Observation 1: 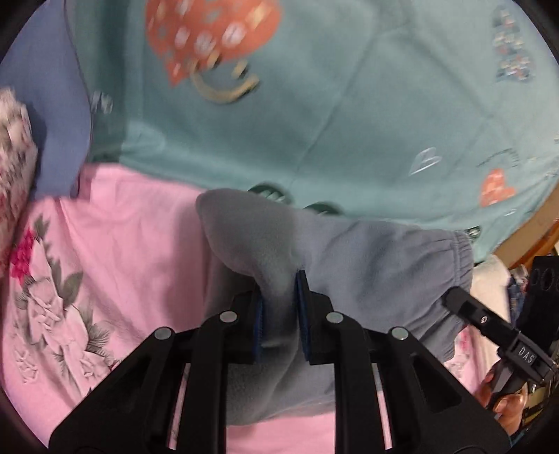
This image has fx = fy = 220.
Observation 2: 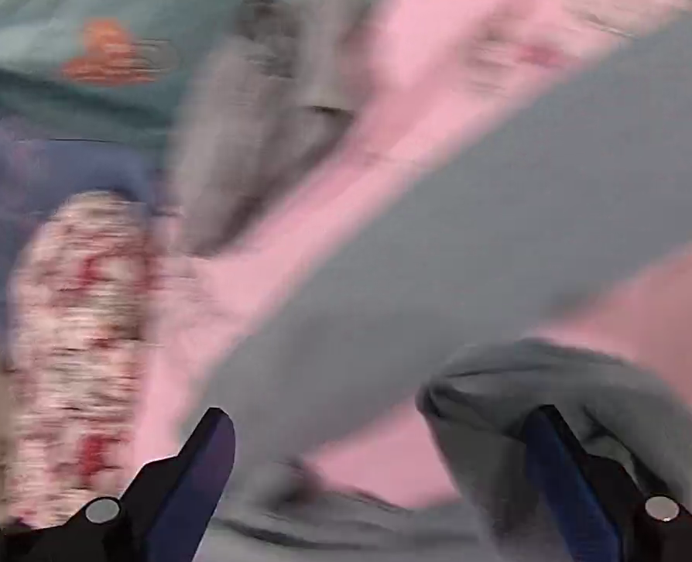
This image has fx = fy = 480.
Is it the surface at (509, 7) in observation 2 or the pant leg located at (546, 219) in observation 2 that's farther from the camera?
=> The surface at (509, 7) in observation 2.
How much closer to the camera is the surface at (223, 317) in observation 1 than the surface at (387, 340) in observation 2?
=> 19.3 cm.
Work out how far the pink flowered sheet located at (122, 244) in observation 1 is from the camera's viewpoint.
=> 17.5 cm.
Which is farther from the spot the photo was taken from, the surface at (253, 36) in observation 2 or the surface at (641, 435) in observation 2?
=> The surface at (253, 36) in observation 2.
